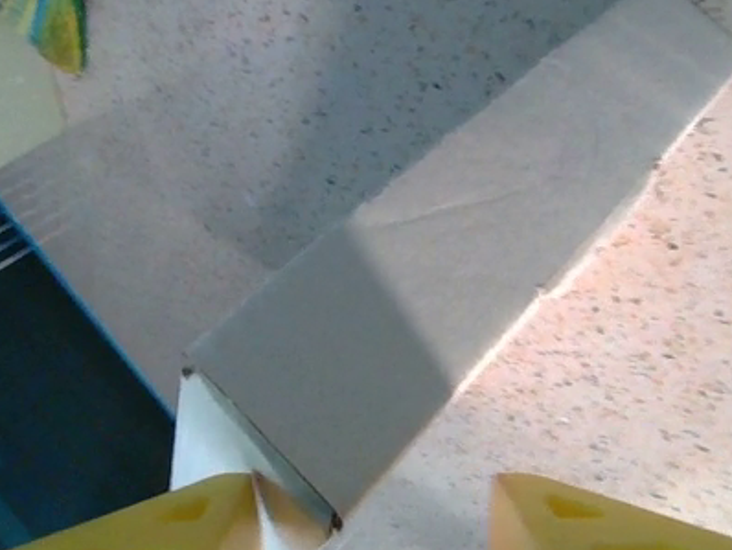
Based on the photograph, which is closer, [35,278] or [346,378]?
[346,378]

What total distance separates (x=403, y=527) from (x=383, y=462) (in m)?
0.391

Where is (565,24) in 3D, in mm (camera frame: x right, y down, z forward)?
(48, -61, 172)

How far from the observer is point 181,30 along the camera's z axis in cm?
29.9

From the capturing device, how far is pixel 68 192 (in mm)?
554

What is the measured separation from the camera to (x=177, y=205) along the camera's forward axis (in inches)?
16.20

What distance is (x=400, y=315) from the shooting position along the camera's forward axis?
0.098m

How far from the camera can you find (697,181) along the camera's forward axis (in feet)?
0.566

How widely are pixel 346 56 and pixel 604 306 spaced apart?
11.5cm

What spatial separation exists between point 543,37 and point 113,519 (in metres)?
0.151

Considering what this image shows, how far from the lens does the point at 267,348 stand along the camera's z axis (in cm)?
9.1

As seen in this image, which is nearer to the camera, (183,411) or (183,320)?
(183,411)

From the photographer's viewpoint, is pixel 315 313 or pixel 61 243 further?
pixel 61 243

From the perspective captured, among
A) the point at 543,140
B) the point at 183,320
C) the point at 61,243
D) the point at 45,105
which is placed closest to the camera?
the point at 543,140

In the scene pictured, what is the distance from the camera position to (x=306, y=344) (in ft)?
0.304

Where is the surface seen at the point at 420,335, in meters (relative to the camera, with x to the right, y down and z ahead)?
(0.007, 0.008, 0.097)

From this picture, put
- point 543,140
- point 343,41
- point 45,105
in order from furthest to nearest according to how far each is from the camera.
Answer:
1. point 45,105
2. point 343,41
3. point 543,140

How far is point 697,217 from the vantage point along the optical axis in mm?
179

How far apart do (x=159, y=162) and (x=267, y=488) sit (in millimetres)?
334

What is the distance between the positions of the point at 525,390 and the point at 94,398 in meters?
0.630

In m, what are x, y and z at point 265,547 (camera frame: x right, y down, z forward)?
(-0.014, 0.037, 0.100)

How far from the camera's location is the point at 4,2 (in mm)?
349
